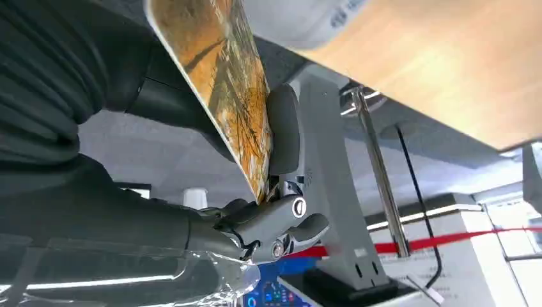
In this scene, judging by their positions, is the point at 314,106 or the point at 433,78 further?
the point at 314,106

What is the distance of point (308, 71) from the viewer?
4.230 ft

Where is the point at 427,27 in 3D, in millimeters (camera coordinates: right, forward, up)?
(111, 195, 91)

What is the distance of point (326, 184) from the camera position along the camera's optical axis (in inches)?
45.13

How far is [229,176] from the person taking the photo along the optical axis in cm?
264.4

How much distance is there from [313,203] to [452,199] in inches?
178.71

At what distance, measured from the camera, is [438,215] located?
4798 mm

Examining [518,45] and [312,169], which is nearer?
[518,45]

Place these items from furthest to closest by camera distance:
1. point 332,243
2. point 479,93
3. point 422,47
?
point 332,243 → point 479,93 → point 422,47

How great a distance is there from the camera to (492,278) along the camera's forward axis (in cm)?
419.5

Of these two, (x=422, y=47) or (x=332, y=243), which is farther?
(x=332, y=243)

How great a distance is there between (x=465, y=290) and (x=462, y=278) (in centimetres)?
16.4

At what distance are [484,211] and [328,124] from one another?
5.311 meters

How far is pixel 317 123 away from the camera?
1.264 meters

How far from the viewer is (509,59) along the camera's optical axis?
23.9 cm

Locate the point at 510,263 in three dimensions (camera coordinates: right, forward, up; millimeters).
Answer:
(4080, 4683, -1844)

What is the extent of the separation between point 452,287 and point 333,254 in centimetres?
461.8

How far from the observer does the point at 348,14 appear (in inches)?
5.77

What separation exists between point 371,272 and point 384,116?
1.193 metres

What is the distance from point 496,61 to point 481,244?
553.7 centimetres

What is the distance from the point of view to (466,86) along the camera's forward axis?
27.0 centimetres

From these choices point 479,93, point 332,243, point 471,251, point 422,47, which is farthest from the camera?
point 471,251

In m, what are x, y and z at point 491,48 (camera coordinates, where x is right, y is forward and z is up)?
(0.180, 0.224, 0.087)
